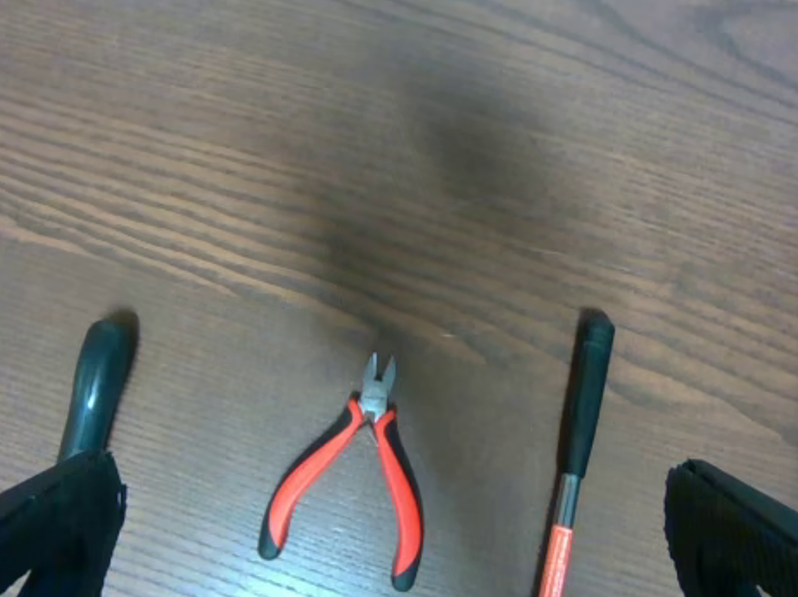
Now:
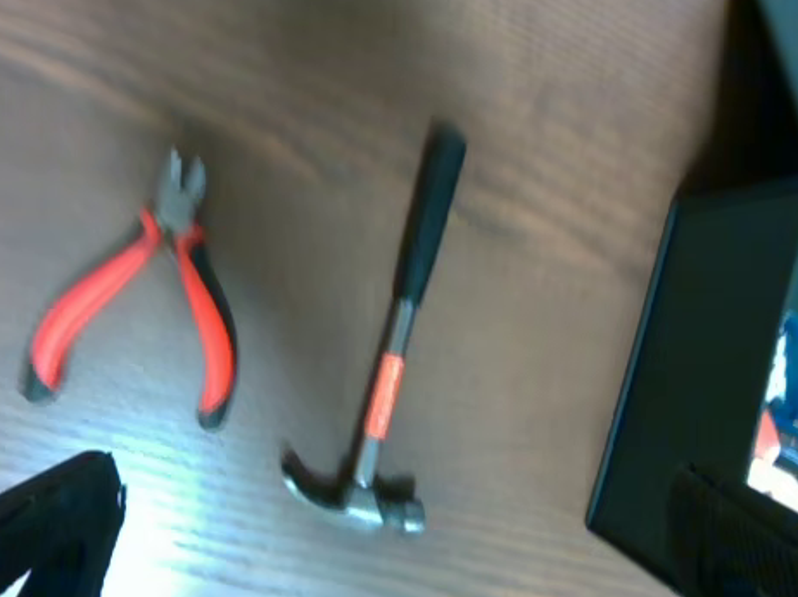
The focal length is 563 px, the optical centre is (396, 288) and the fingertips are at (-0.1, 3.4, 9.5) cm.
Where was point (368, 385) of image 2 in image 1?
[540, 555]
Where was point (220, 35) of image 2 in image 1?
[404, 257]
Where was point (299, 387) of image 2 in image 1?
[477, 554]
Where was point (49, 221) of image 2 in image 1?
[282, 411]
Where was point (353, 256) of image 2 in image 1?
[519, 432]
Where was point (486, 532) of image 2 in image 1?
out of view
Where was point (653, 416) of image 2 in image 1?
out of view
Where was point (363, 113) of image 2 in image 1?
[521, 307]
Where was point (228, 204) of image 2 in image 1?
[414, 390]
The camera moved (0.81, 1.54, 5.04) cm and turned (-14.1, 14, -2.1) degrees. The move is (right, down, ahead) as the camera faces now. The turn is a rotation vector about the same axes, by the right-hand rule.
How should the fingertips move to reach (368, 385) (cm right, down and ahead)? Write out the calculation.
Match in image 1: (540, 555)
Lens distortion: small
Corrected for the turn = (540, 555) rotated by (14.1, -14, 2.1) degrees = (387, 397)
Parallax in x = 387 - 368 = 19 px
Pixels from centre = 387 - 396 = -9 px
Depth = (focal length × move right - pixels from centre × move ahead) / parallax = (563 × 0.81 - (-9) × 5.04) / 19 = (456.03 - (-45.36)) / 19 = 501.39 / 19 = 26.4 cm
Right of the camera = (x - centre x) × depth / focal length = (368 - 396) × 26.4 / 563 = -1.3 cm
Down from the camera = (y - centre y) × depth / focal length = (385 - 288) × 26.4 / 563 = 4.5 cm
From the fingertips = (right, down, depth) - fingertips = (-1.3, 4.5, 26.4) - (-0.1, 3.4, 9.5) = (-1.2, 1.1, 16.9) cm
Is that point where the fingertips would close? no
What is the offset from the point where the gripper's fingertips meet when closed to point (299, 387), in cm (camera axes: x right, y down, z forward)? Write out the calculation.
Match in image 1: (477, 554)
Lens distortion: small
Corrected for the turn = (477, 554) rotated by (14.1, -14, 2.1) degrees = (331, 398)
Parallax in x = 331 - 299 = 32 px
Pixels from centre = 331 - 396 = -65 px
Depth = (focal length × move right - pixels from centre × move ahead) / parallax = (563 × 0.81 - (-65) × 5.04) / 32 = (456.03 - (-327.6)) / 32 = 783.63 / 32 = 24.5 cm
Right of the camera = (x - centre x) × depth / focal length = (299 - 396) × 24.5 / 563 = -4.2 cm
Down from the camera = (y - centre y) × depth / focal length = (387 - 288) × 24.5 / 563 = 4.3 cm
From the fingertips = (right, down, depth) - fingertips = (-4.2, 4.3, 24.5) - (-0.1, 3.4, 9.5) = (-4.1, 0.9, 15.0) cm
Is that point where the fingertips would close? no
